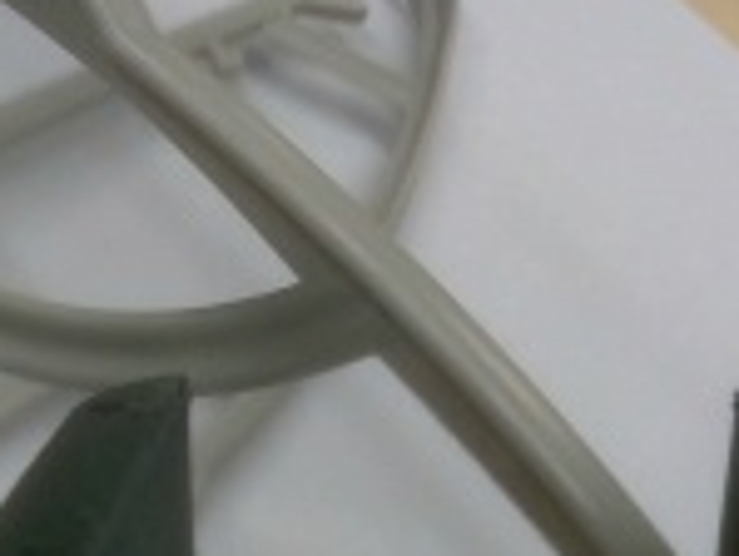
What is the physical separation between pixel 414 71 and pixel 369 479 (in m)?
0.148

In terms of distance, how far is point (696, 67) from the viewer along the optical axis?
1.305 feet

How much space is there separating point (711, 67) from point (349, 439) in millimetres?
228

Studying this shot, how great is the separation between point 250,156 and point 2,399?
0.499ft

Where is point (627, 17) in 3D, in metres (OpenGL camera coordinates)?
(0.094, 0.094, -0.403)

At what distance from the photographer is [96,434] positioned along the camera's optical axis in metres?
0.088

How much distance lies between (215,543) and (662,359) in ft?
0.459

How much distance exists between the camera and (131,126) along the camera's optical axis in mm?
293

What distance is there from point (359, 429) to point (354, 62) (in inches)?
4.63

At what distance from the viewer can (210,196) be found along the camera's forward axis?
286 millimetres

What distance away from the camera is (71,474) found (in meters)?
0.081

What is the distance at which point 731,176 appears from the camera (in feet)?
1.190

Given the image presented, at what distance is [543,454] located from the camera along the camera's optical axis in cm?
8.7

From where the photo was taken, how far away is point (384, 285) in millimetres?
89

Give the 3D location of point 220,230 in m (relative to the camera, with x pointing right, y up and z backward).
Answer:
(-0.038, 0.012, -0.280)

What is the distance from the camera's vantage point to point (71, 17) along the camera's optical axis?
0.096 m

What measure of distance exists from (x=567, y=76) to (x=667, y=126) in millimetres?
37

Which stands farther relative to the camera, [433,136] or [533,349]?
[433,136]

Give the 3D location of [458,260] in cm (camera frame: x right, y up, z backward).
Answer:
(2.4, 0.4, -30.0)
